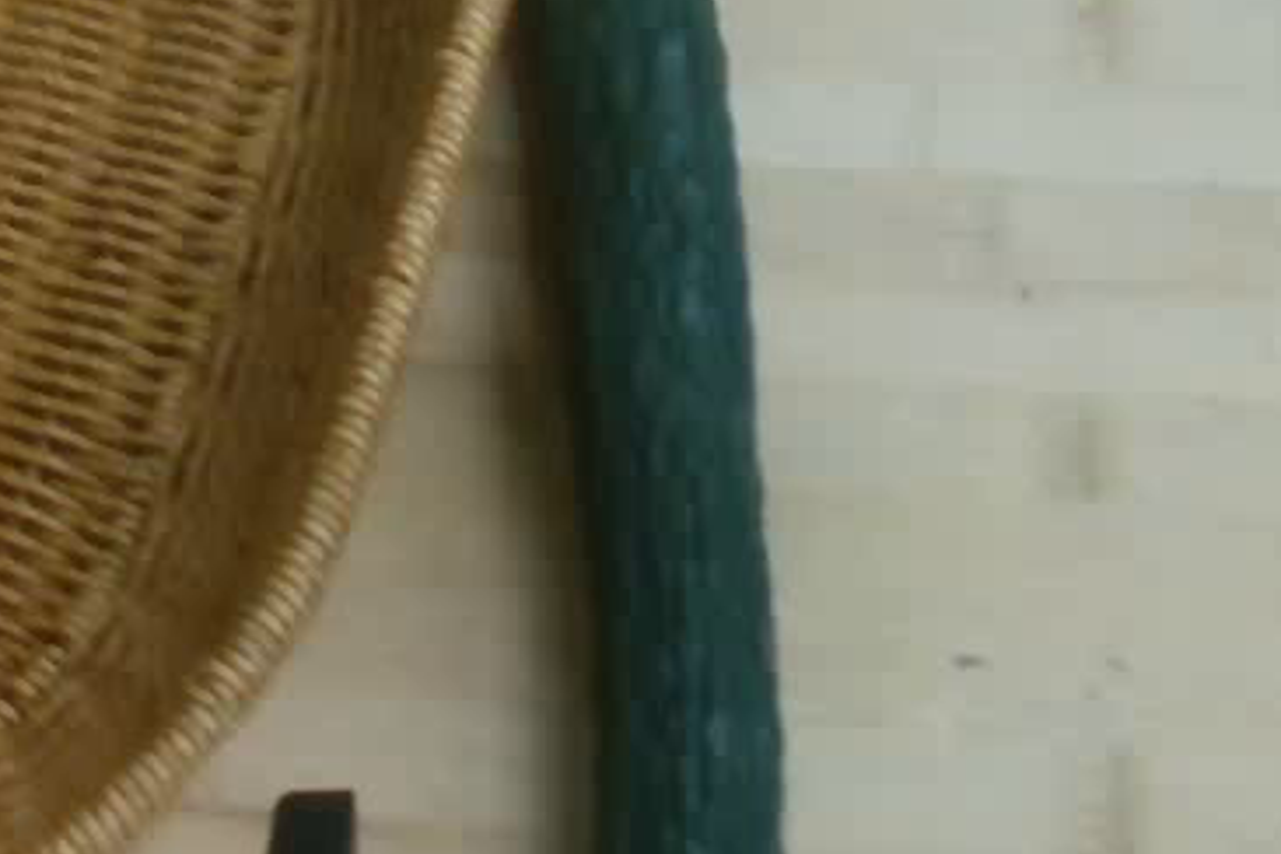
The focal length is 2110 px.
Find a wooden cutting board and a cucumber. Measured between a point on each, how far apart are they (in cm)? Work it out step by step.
Wooden cutting board: pixel (1156, 36), depth: about 45.3 cm
Cucumber: pixel (628, 124), depth: about 40.5 cm
Difference in the image plane: about 11.9 cm
Depth difference = 45.3 - 40.5 = 4.8 cm
Distance = sqrt(difference in the image plane^2 + depth difference^2) = sqrt(11.9^2 + 4.8^2) = 12.8 cm
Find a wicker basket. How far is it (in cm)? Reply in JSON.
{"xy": [92, 134], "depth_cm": 43.8}
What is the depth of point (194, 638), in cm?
38.9
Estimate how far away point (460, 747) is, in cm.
40.0
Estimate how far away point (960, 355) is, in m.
0.428
